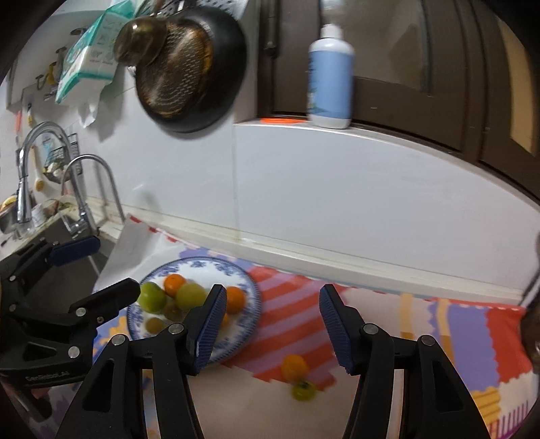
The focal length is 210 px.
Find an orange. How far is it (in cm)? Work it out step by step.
Pixel: (235, 294)
Edge pixels: (235, 286), (236, 313)
Span in the image = sqrt((236 - 235)^2 + (313 - 286)^2) = 27 px
True span ≈ 3.9 cm
Depth = focal length * true span / span in the image = 210 * 3.9 / 27 = 30.3 cm
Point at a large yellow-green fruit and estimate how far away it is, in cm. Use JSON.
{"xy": [190, 294], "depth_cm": 26.8}
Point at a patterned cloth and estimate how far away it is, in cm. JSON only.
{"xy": [286, 320], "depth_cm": 28.7}
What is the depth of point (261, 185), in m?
0.312
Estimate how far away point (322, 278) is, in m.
0.343
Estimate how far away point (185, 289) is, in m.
0.271
